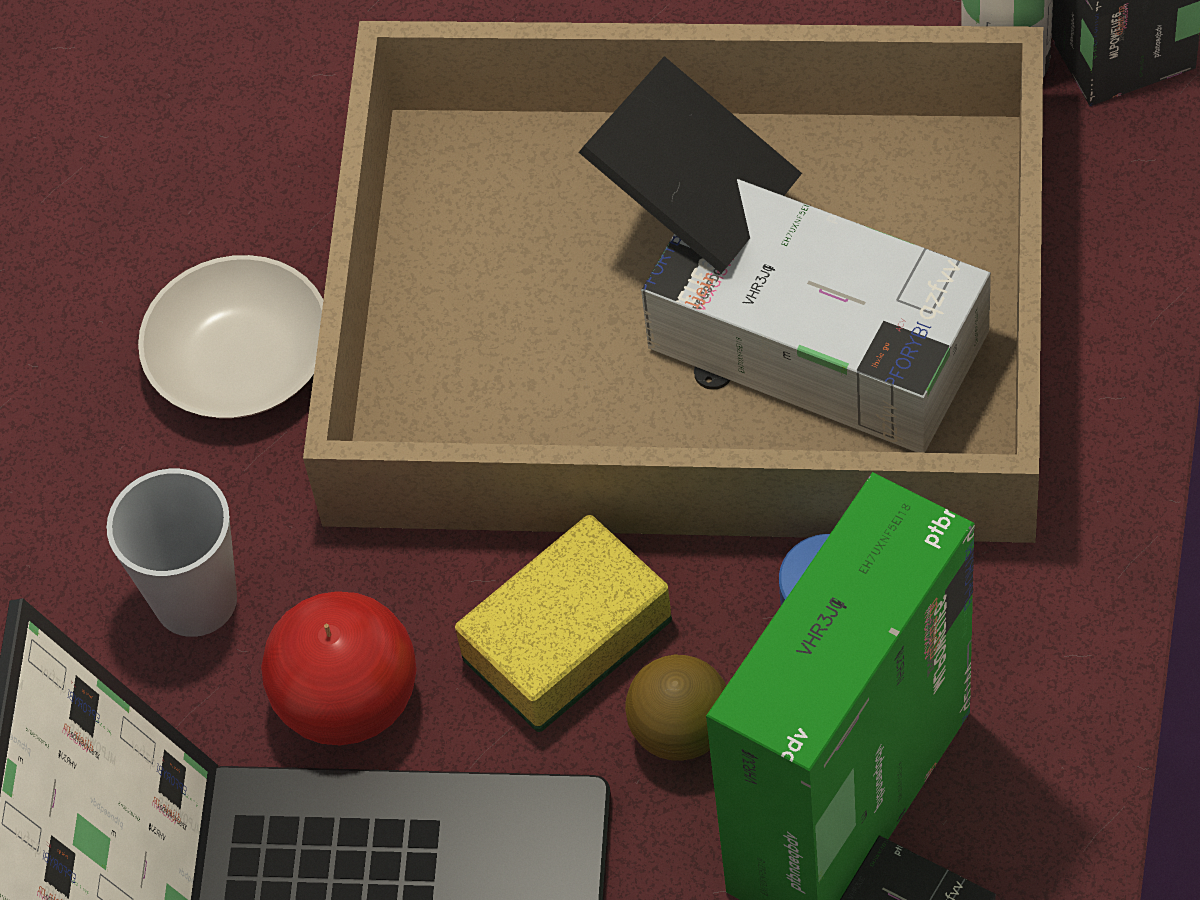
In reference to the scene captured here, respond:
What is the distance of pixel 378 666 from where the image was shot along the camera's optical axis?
1934 mm

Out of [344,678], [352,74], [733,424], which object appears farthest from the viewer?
[352,74]

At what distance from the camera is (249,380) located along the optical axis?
2.108m

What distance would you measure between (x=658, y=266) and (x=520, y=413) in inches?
4.67

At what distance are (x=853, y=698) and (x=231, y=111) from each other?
667 mm

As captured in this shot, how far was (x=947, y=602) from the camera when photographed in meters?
1.815

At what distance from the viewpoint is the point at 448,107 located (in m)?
2.195

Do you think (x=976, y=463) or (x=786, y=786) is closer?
(x=786, y=786)

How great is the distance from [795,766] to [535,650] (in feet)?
0.871

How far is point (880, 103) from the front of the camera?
2161mm

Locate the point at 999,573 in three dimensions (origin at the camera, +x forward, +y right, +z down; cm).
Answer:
(201.0, 22.0, 6.8)

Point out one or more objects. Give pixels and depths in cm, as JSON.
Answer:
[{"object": "box", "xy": [845, 698], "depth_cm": 174.5}, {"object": "cup", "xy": [175, 539], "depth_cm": 202.6}]

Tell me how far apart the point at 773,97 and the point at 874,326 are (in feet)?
0.685

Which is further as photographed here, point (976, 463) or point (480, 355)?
point (480, 355)

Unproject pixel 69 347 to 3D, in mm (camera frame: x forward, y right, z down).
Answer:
(2134, -311, -60)

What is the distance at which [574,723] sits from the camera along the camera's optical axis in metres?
1.982

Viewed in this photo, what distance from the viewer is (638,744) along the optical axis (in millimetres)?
1973

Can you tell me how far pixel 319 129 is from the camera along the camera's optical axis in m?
2.202
